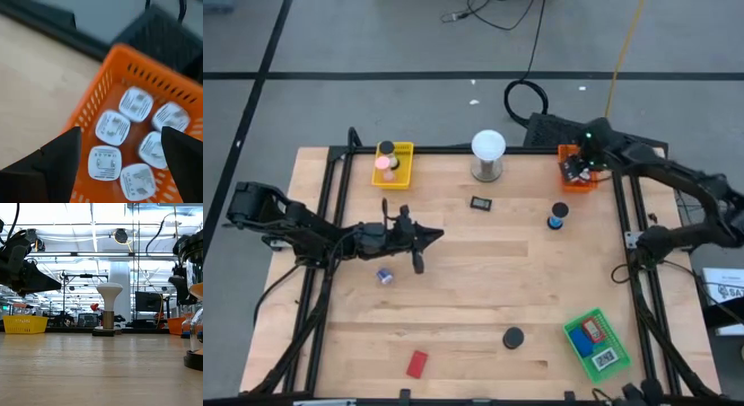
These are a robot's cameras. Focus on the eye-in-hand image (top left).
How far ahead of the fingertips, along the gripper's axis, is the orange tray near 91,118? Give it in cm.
7.7 cm

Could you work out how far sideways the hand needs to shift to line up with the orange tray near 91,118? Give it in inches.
0.9 in left

